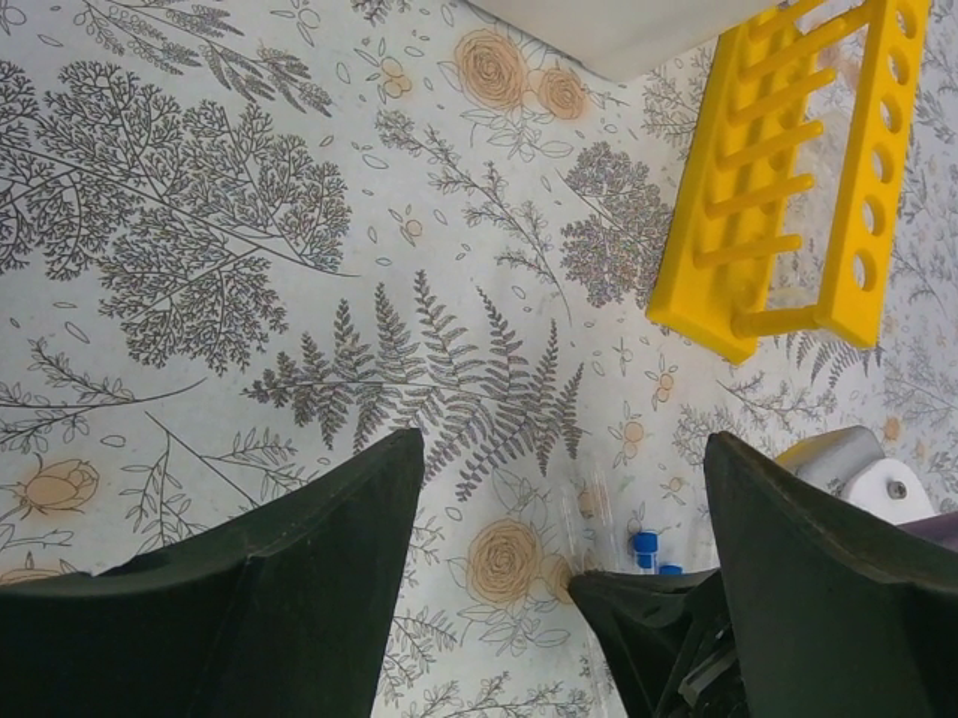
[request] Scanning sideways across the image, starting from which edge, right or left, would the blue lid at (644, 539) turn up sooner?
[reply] right
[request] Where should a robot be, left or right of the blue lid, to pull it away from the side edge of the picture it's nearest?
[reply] left
